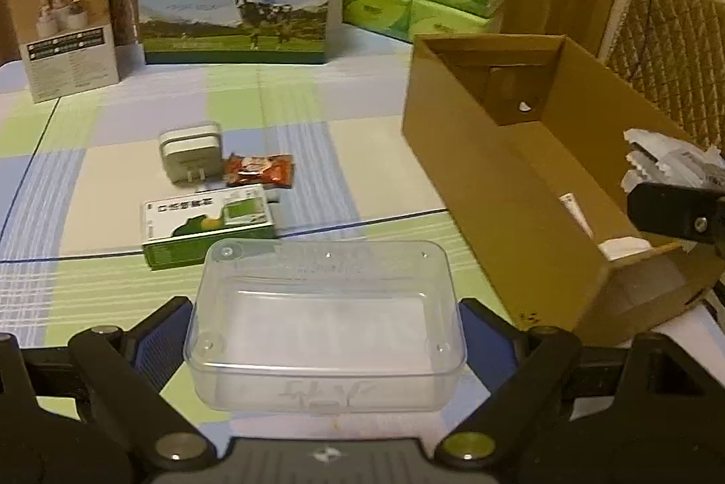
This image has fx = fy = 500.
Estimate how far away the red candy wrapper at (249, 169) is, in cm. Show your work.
Real size ≈ 7.1 cm
Opposite edges: (224, 169), (293, 171)
Size in the image = sqrt((293 - 224)^2 + (171 - 169)^2) = 69 px
Depth = focal length * real size / size in the image = 500 * 7.1 / 69 = 51.4 cm
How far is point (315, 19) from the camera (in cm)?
66.0
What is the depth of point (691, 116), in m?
0.727
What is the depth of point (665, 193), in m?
0.144
